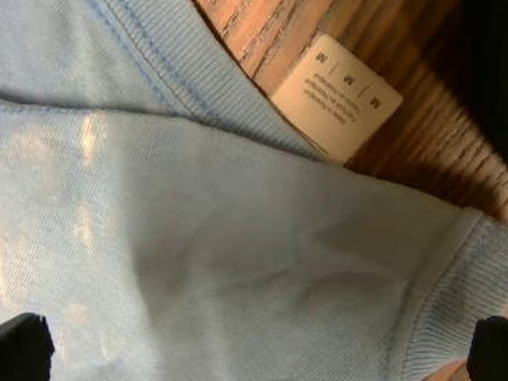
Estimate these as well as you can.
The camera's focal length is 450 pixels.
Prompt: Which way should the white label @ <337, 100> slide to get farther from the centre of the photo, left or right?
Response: right

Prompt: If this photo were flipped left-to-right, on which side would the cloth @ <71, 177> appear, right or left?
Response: right

